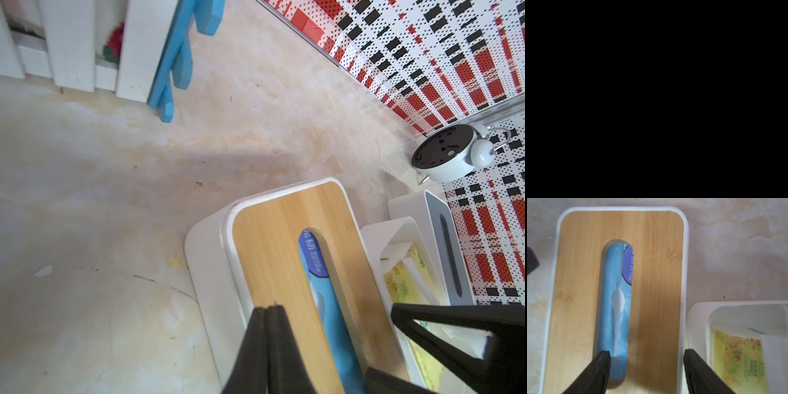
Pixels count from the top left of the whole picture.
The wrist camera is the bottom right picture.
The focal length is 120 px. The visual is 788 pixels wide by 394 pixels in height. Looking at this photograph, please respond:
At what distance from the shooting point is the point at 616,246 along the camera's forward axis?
0.111 m

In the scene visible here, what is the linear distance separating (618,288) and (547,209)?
188mm

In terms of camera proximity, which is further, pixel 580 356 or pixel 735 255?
pixel 735 255

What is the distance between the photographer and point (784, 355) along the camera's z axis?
0.342ft

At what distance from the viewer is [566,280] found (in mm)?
105

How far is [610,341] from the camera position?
108mm

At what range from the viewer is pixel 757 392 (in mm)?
113

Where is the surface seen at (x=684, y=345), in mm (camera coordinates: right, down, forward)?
(35, 60, 167)

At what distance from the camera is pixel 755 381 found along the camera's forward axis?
11.3cm

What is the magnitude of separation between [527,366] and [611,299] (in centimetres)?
18.2

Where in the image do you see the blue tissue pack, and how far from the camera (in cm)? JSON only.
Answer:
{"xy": [607, 305], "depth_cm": 11.0}

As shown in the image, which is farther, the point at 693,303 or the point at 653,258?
the point at 693,303

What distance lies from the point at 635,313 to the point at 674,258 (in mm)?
55

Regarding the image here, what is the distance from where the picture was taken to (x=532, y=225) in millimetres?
166

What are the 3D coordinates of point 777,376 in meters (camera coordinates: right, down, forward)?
(0.086, 0.054, 0.099)

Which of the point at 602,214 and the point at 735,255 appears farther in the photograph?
the point at 735,255

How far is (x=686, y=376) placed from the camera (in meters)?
0.099
